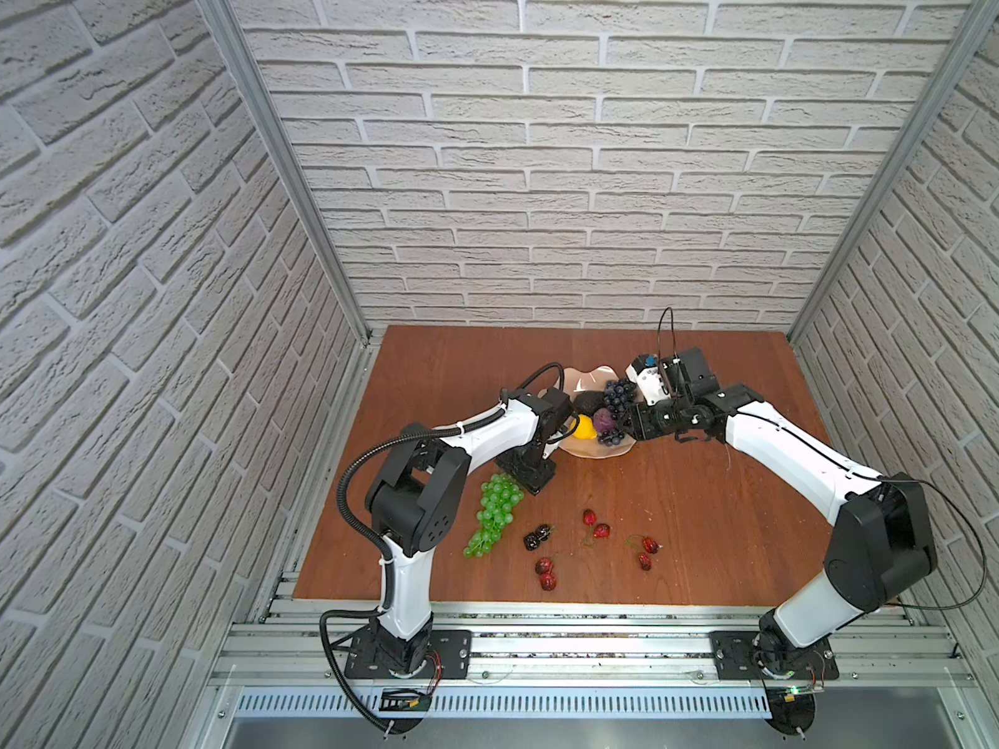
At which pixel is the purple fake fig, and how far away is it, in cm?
(603, 419), 100.1 cm
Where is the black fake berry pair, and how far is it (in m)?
(532, 540), 0.860 m
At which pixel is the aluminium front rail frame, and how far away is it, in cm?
(529, 663), 74.8 cm
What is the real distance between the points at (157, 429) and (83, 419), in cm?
10.4
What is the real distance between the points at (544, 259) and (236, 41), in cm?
66.4
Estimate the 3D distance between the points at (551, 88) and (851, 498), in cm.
80.4
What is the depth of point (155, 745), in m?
0.625
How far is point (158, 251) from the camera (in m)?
0.613
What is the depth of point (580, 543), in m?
0.878
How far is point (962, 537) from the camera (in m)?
0.758
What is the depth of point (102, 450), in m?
0.541
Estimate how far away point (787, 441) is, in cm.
55.0
